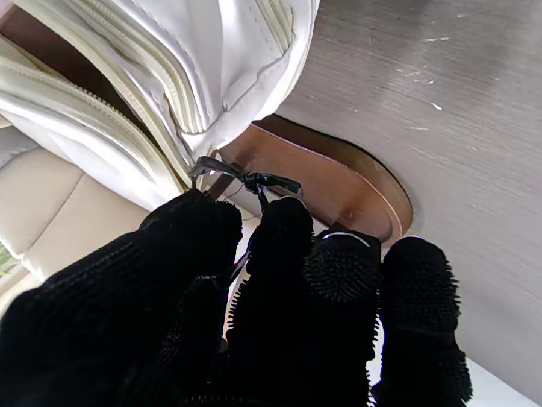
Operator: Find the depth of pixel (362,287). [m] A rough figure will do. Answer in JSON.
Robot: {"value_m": 0.10}
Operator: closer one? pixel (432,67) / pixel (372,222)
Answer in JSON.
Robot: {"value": "pixel (432,67)"}
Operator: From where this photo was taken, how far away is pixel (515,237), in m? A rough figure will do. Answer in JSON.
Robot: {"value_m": 0.19}
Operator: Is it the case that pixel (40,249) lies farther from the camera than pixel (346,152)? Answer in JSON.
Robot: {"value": true}
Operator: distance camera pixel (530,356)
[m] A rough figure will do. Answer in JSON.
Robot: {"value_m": 0.30}
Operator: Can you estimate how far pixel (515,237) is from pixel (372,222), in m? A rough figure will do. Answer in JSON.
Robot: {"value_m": 0.09}
